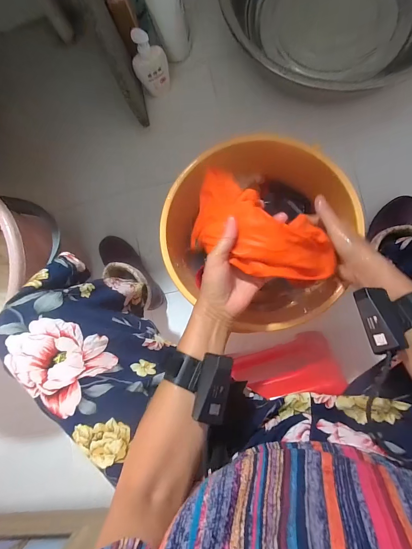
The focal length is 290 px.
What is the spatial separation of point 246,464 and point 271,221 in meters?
0.258

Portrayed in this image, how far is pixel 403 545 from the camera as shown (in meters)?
0.192

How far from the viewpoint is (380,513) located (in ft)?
0.713

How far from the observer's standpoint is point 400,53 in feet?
2.408

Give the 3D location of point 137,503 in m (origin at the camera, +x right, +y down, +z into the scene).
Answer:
(-0.065, 0.217, 0.273)

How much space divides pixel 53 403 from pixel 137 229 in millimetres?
555

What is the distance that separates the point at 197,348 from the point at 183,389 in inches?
1.87

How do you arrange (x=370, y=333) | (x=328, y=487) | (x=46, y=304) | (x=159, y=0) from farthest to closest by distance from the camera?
(x=159, y=0)
(x=46, y=304)
(x=370, y=333)
(x=328, y=487)

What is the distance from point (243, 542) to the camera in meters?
0.223

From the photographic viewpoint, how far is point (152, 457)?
0.298 metres

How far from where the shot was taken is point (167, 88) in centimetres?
80.2

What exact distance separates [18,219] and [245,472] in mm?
583

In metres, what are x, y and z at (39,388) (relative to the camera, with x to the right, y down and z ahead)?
(-0.183, 0.125, 0.316)

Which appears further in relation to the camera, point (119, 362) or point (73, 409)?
point (119, 362)

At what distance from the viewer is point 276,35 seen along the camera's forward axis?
2.558 feet

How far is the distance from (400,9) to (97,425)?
109.8 cm

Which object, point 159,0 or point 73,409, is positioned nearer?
point 73,409

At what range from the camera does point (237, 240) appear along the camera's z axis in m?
0.354

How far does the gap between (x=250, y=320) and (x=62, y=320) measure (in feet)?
1.204

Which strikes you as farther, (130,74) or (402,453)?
(130,74)

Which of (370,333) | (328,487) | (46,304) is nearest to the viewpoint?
(328,487)

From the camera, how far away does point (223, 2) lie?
644 millimetres

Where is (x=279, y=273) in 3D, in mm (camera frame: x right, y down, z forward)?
(91, -1, 360)
